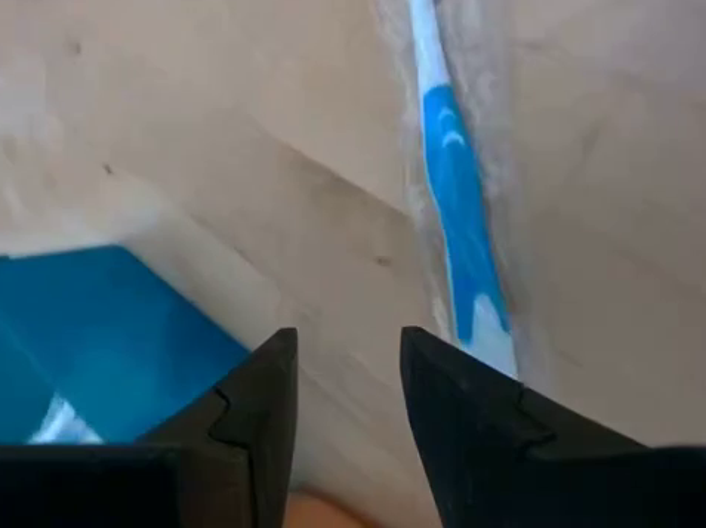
- does the tool need to go right to center on the loose toothbrush near (456, 188)
Reply YES or NO.
- YES
- how much up/down does the arm need to go, in the gripper's frame, to face the loose toothbrush near (456, 188) straight on
Roughly is fine. Write numbers in words.
- thirty-three millimetres up
- Forward distance along the gripper's pointing direction, fingertips to the loose toothbrush near (456, 188)? Roughly is fine. Write numbers in words.
- seventeen millimetres
